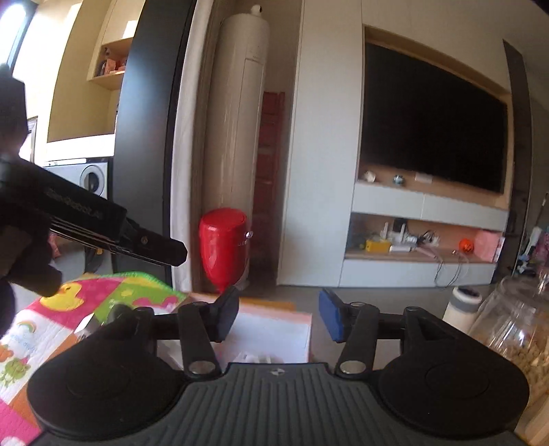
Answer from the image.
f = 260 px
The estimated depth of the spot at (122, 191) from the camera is 116.1 cm.
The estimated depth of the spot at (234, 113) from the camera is 135.7 cm.
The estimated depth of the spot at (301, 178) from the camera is 164.4 cm.
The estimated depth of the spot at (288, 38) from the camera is 155.6 cm.
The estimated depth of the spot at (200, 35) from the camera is 97.3 cm.
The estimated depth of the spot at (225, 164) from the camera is 144.5 cm.
